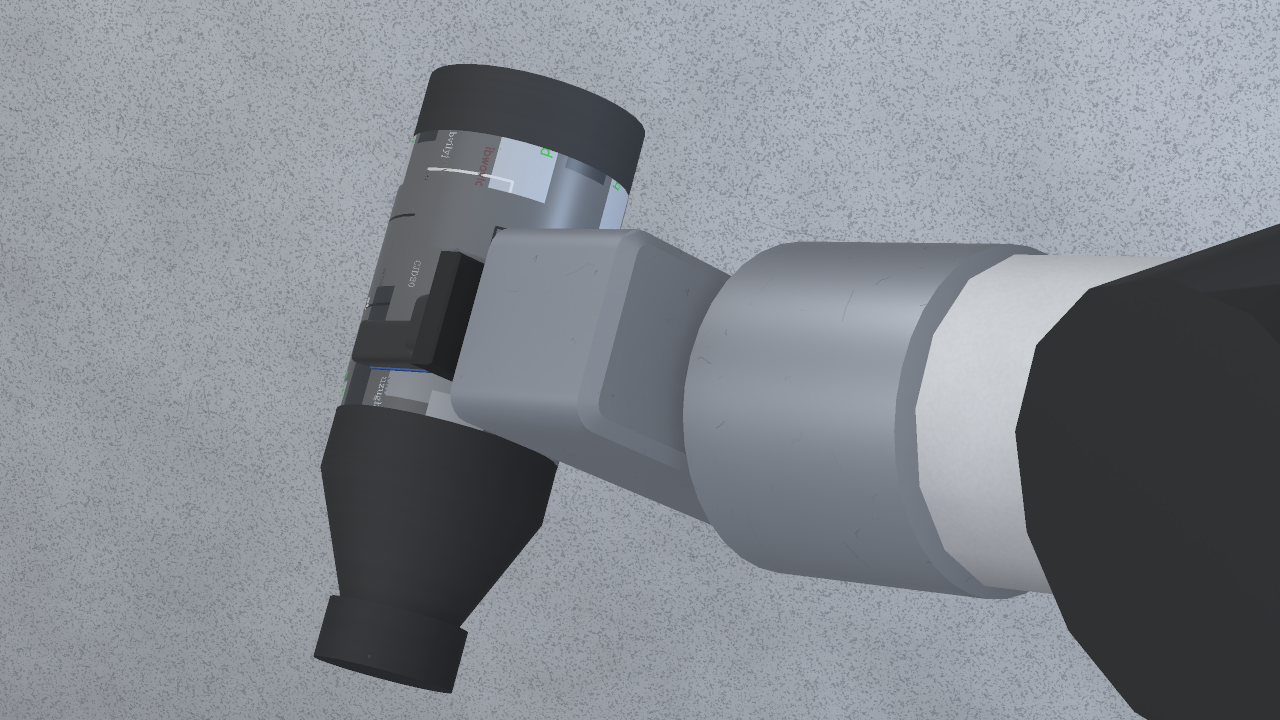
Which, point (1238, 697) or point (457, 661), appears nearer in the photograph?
point (1238, 697)

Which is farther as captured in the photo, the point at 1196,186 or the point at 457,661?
the point at 1196,186

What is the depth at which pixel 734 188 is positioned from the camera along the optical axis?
3.612 ft

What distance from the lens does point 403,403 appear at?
22.62 inches

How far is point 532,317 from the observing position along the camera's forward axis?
1.680 feet

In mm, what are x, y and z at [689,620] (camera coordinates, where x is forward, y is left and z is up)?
(1192, -21, -111)

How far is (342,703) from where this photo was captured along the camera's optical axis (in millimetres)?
1269

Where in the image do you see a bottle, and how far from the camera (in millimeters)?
(401, 431), 573 millimeters

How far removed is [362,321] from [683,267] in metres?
0.09

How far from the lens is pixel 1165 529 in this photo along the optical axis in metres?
0.43

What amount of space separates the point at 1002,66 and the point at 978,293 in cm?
58.3

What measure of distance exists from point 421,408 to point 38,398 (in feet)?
2.34

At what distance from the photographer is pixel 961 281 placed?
481 mm

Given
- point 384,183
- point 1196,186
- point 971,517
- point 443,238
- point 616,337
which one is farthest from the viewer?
point 384,183

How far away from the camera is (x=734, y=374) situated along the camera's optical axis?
1.640 ft

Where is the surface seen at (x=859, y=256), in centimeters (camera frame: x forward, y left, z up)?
(50.2, -3.9, 1.9)

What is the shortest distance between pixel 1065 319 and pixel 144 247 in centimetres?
81.7

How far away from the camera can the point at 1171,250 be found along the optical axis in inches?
41.53
